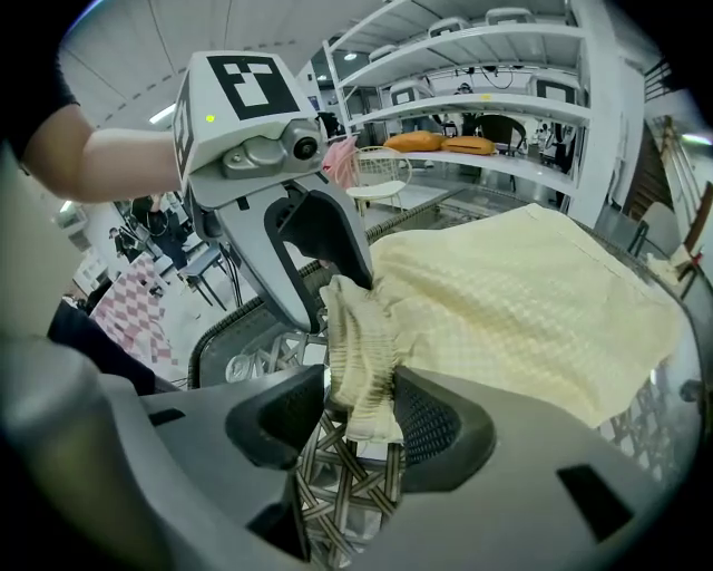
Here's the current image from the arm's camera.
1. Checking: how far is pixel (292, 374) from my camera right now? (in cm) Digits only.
7.8
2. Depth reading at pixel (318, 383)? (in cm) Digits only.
8.3
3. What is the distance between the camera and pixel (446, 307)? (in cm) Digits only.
12.2
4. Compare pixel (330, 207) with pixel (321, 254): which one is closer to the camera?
pixel (330, 207)
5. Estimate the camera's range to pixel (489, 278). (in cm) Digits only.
11.9
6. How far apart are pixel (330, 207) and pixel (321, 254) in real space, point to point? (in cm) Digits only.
4.1
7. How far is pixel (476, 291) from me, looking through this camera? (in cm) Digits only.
12.0
